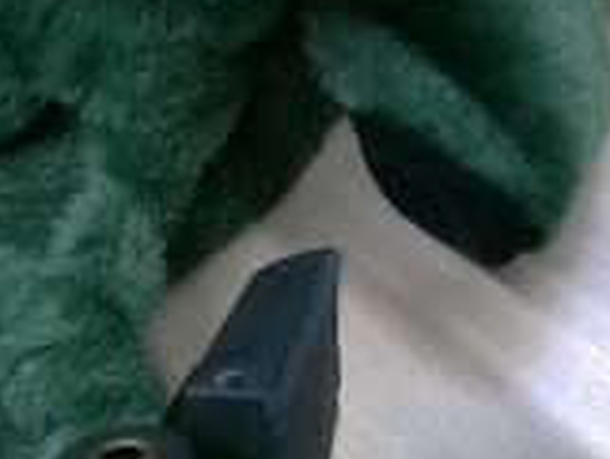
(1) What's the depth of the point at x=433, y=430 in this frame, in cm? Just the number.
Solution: 13.2
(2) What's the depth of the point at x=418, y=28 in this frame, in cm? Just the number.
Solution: 12.1
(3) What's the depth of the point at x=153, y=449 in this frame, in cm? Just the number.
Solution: 6.8
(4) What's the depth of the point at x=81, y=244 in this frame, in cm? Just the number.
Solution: 12.5
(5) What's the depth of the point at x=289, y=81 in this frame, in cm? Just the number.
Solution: 14.7
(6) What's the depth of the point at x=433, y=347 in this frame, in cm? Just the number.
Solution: 14.0
